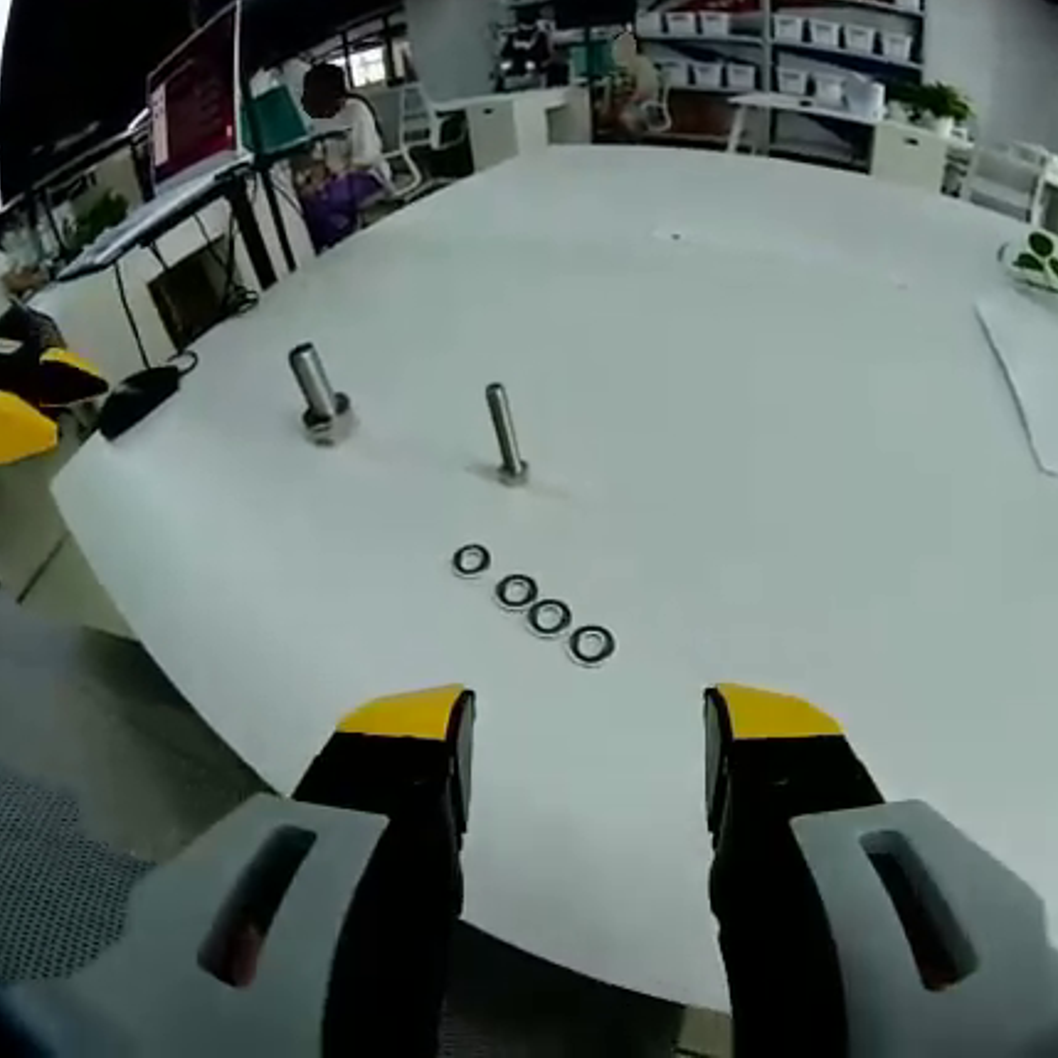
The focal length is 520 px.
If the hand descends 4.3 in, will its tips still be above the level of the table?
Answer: No.
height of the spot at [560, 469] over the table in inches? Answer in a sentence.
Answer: Measured up from the table, the spot at [560, 469] is at 0.0 in.
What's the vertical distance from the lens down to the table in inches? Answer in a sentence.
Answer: The lens's height over the table is 8.0 in.
